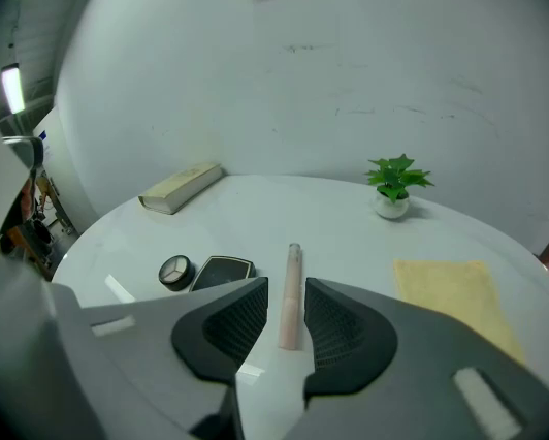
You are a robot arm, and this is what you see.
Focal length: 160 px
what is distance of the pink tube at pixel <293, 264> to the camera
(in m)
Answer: around 0.194 m
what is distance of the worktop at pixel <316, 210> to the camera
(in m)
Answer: around 0.282 m
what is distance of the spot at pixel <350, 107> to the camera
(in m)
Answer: around 0.274 m
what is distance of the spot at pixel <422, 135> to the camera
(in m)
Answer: around 0.245 m
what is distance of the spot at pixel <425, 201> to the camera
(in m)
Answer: around 0.245 m
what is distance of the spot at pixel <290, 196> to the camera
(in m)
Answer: around 0.331 m
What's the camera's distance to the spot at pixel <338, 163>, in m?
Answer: around 0.363 m
